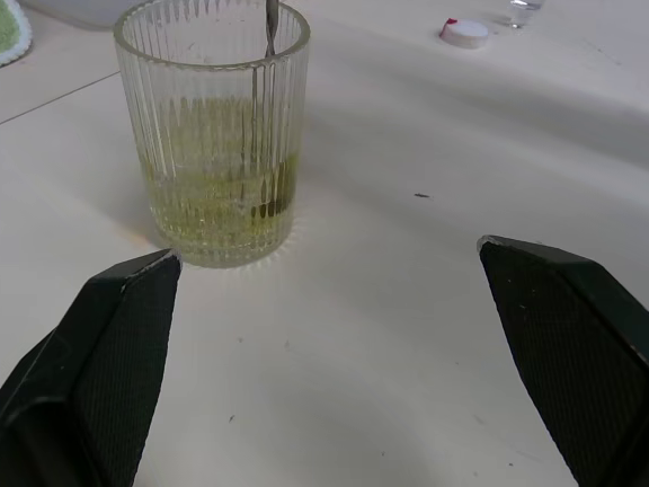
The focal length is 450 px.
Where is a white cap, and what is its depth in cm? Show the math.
Pixel: (463, 33)
Endpoints: (443, 28), (487, 39)
Size in pixels = √((487 - 443)² + (39 - 28)²) = 45 px
Physical size ≈ 3.8 cm
Distance from the camera = focal length × physical size / size in pixels = 450 × 3.8 / 45 = 38.0 cm
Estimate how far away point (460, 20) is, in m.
0.399
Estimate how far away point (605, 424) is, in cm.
6.3
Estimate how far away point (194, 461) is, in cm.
13.7
